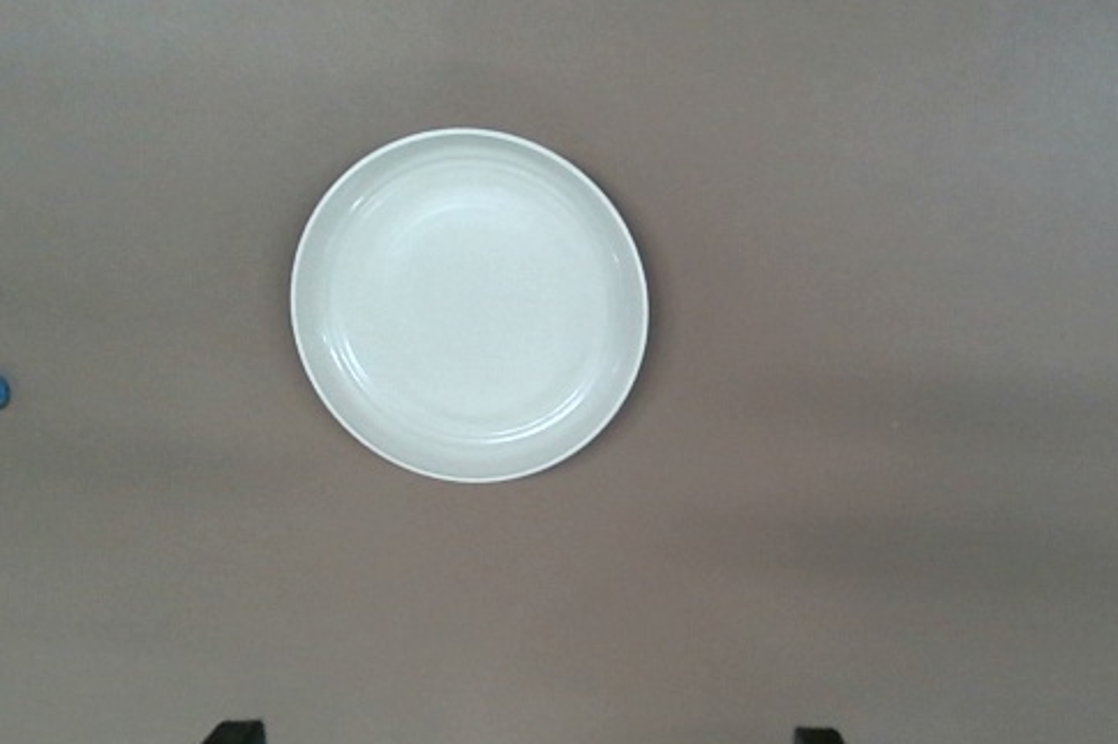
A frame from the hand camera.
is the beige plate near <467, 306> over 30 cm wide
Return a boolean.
False
